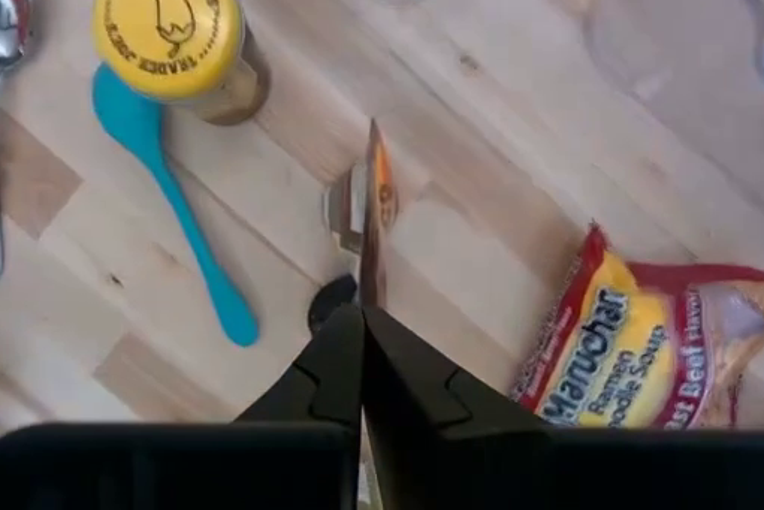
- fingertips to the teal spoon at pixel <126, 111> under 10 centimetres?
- no
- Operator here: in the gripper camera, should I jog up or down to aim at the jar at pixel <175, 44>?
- up
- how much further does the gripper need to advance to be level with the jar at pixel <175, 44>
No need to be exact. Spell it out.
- eight centimetres
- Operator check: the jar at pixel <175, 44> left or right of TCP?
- left
